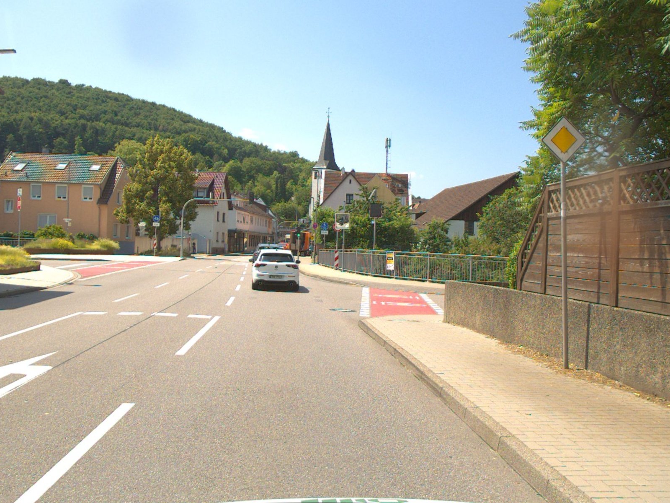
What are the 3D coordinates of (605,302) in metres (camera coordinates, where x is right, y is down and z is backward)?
(3.27, 0.59, -8.28)

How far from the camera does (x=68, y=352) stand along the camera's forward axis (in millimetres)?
9259

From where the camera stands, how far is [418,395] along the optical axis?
24.2 feet

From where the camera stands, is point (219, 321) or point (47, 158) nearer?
point (219, 321)

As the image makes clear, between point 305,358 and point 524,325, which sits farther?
point 524,325

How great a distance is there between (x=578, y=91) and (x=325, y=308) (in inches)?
402

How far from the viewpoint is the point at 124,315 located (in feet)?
47.2

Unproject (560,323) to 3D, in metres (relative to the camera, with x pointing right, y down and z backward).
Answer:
(3.06, 0.93, -9.26)

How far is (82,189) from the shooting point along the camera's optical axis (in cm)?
6645

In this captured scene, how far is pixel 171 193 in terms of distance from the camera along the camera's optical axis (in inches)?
2482

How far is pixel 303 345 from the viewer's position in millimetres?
11224

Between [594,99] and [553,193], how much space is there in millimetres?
1500

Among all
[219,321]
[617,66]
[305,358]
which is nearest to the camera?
[617,66]

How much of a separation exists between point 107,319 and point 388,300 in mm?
11343

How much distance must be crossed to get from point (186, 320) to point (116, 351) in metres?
4.35

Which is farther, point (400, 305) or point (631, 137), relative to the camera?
point (400, 305)

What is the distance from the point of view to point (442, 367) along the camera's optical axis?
840cm

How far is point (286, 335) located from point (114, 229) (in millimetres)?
60014

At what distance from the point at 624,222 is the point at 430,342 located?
12.8 ft

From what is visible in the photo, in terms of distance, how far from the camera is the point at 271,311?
1683 centimetres

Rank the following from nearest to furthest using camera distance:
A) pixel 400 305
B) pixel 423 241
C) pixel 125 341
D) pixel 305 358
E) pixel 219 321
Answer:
1. pixel 305 358
2. pixel 125 341
3. pixel 219 321
4. pixel 400 305
5. pixel 423 241

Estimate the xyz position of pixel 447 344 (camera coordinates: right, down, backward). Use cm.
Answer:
(178, 139, -1072)

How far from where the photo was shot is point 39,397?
21.9 ft
